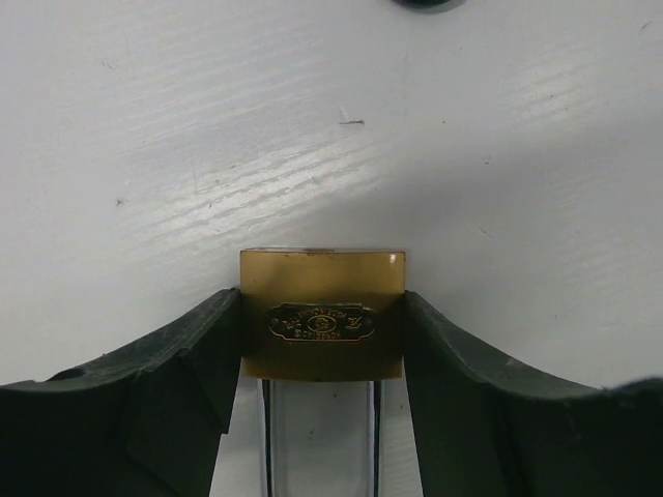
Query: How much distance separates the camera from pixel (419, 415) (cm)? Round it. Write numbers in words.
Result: Five centimetres
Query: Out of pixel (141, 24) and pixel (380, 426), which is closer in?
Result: Pixel (380, 426)
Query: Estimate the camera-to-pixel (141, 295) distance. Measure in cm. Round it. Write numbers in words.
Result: Fifteen centimetres
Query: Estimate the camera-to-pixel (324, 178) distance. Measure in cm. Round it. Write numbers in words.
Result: Fifteen centimetres
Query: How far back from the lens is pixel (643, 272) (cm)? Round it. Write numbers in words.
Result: Fifteen centimetres
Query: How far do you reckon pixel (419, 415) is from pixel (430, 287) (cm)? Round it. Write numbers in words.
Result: Ten centimetres
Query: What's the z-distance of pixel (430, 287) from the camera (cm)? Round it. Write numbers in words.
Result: Fifteen centimetres
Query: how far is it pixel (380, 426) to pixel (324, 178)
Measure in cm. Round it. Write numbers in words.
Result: Nine centimetres
